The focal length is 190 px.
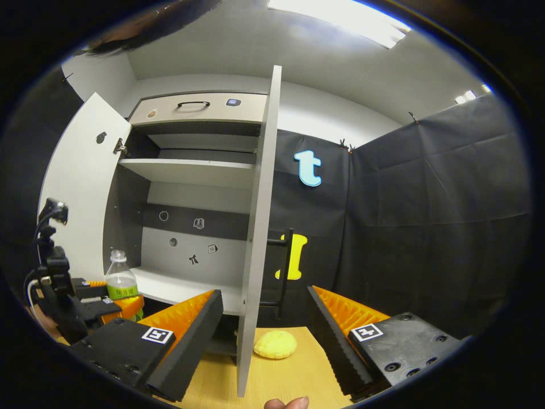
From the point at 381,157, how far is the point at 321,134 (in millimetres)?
622

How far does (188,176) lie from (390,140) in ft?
3.87

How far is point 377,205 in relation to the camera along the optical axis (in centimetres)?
95.2

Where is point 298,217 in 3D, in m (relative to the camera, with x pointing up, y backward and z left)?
(-0.093, -1.109, -0.163)

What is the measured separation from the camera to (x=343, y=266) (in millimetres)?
1056

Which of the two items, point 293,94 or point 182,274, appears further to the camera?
point 293,94

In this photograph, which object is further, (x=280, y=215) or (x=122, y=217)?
(x=280, y=215)

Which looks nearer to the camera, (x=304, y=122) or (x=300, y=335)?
(x=300, y=335)

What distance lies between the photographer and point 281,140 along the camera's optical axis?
122.3cm

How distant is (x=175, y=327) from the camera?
0.07 metres

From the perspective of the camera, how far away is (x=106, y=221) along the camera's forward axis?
394 millimetres

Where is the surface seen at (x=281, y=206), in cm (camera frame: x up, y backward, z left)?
(-1.4, -109.7, -5.4)

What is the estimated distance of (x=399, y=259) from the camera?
28.04 inches

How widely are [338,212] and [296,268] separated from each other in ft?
1.65

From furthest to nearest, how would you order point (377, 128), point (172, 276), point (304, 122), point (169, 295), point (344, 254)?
1. point (377, 128)
2. point (304, 122)
3. point (344, 254)
4. point (172, 276)
5. point (169, 295)

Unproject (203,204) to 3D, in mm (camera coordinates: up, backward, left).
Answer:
(2, -740, 295)

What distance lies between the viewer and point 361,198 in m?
1.10

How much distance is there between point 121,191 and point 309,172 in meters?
1.07

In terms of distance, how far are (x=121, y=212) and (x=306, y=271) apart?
1.04 meters

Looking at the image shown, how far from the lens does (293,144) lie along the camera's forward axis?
4.066 feet

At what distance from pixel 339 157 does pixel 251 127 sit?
0.98 meters

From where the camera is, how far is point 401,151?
0.84m

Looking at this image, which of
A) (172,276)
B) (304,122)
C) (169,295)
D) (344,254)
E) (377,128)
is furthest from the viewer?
(377,128)
